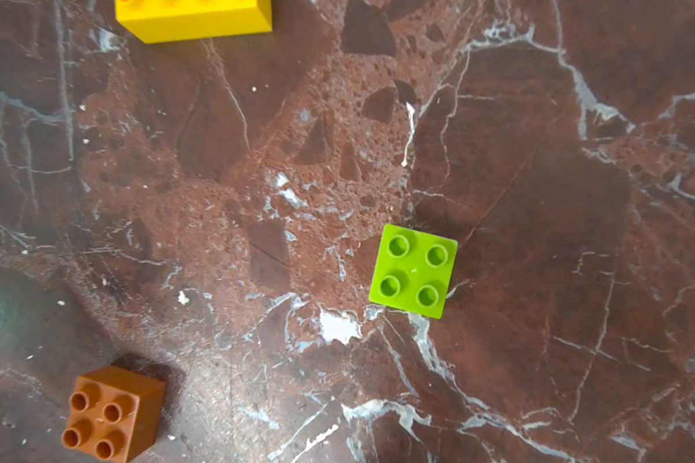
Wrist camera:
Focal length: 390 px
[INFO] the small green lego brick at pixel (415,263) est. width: 3 cm
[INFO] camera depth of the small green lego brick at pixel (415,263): 16 cm
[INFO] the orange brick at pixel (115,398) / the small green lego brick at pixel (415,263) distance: 15 cm
